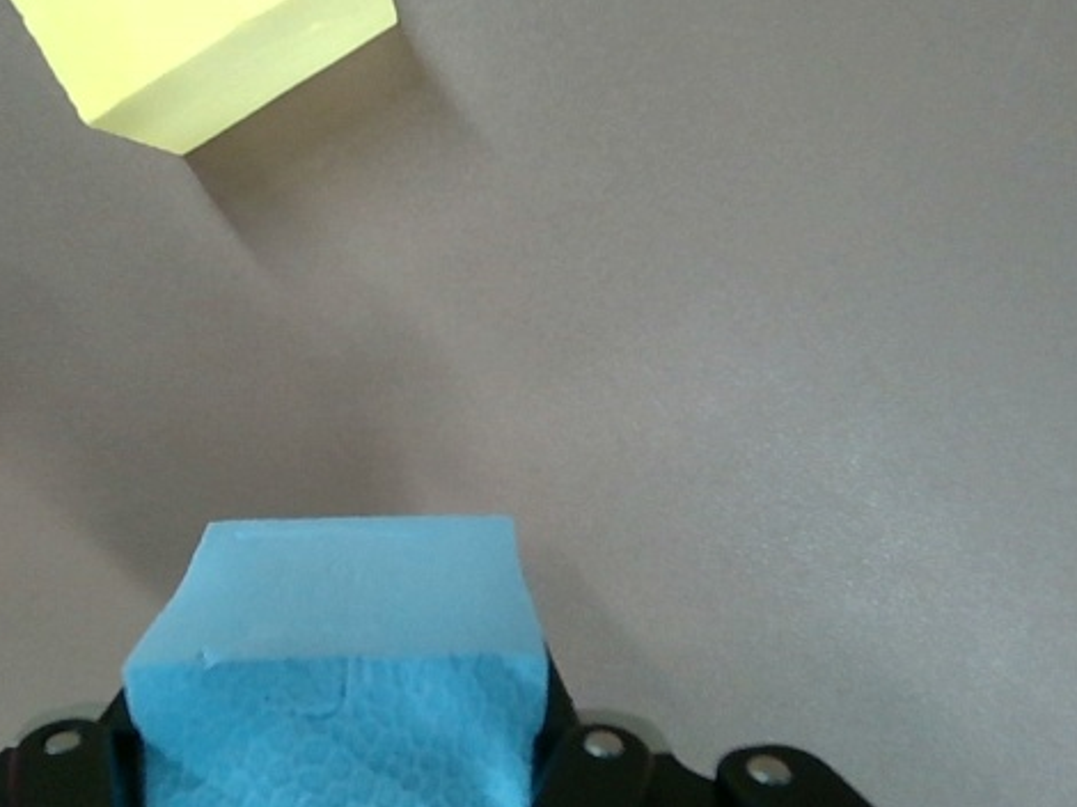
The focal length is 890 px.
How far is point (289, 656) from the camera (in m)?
0.116
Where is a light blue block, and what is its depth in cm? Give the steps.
Position in the image: (335, 686)
Edges: (131, 707), (544, 707)
Size in pixels = 544 - 131 = 413 px
Real size: about 5.5 cm
Depth = focal length * real size / size in pixels = 890 * 5.5 / 413 = 11.9 cm
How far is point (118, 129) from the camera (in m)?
0.172
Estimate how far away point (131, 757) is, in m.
0.121
